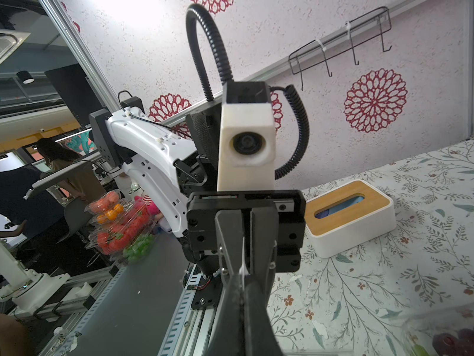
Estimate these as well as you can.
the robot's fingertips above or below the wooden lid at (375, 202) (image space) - Below.
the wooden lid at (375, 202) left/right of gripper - Right.
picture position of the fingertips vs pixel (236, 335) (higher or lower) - Higher.
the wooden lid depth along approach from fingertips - 11 in.
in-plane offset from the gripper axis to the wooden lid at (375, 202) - 11 in to the right / 6 in down.
